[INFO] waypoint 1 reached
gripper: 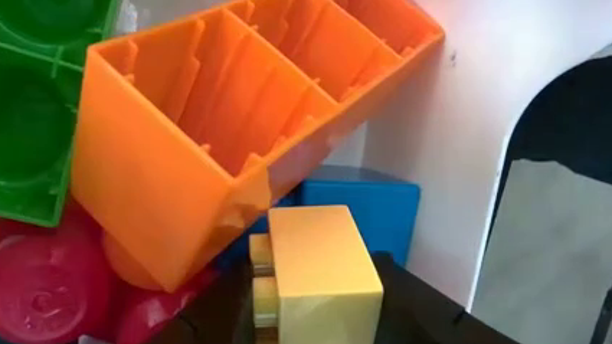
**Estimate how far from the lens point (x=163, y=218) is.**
2.9 inches

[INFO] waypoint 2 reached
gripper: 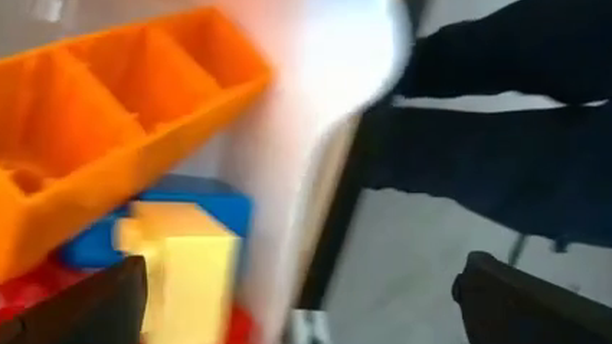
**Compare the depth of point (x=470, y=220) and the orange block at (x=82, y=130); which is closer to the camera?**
the orange block at (x=82, y=130)

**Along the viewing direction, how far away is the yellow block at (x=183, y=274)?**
4.4 inches

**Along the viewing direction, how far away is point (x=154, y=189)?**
5.5 inches

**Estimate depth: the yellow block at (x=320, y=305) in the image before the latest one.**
3.2 inches

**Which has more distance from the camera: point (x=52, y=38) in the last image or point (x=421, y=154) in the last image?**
point (x=421, y=154) in the last image

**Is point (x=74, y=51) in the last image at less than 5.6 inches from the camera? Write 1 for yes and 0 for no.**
1

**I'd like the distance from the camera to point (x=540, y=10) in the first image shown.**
4.0 inches

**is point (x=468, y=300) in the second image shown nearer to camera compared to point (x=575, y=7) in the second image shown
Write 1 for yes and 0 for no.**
1

